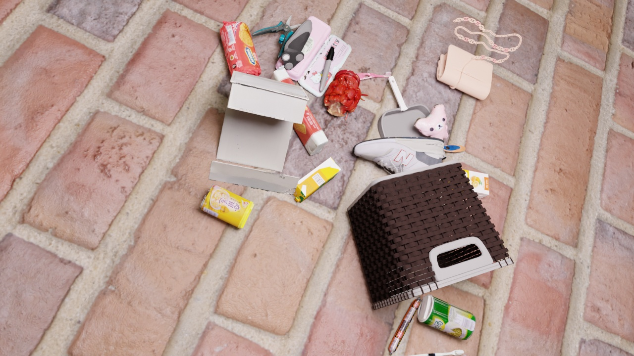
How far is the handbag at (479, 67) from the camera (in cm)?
125.7
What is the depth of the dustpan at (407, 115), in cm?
123.3
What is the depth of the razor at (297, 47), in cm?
117.3
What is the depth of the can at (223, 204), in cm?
102.3
